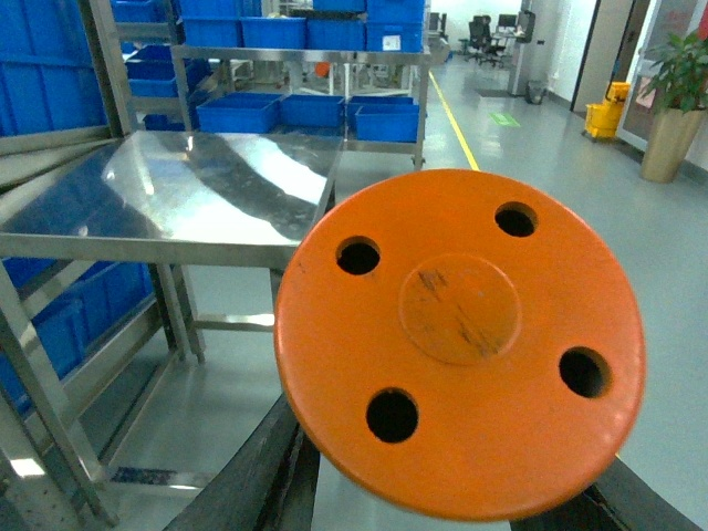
The distance between the lens and pixel (x=431, y=343) is 73 mm.
From the lens, the orange cap @ (x=459, y=344) is about 73 mm away.
Measured in 3D, the distance from pixel (x=68, y=87) to pixel (x=506, y=362) is 1248 mm.
From the camera's viewpoint, the farther of pixel (x=506, y=362) and pixel (x=68, y=87) is pixel (x=68, y=87).
A string stretched from pixel (x=431, y=343) to the orange cap @ (x=459, y=344) would measure 5 mm.
From the viewpoint of this photo, pixel (x=315, y=174) is 905 mm away.
From the camera's viewpoint, the closer of pixel (x=316, y=149) and pixel (x=548, y=460) is pixel (x=548, y=460).
